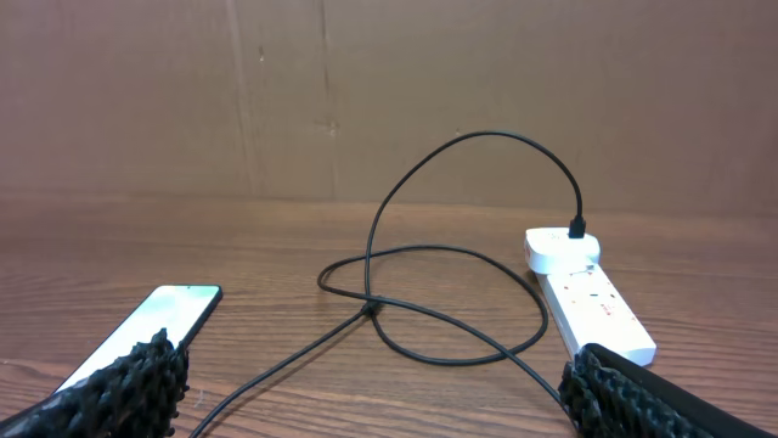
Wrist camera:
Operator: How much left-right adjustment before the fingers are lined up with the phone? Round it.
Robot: left by 0.21 metres
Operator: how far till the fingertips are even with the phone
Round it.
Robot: 0.25 metres
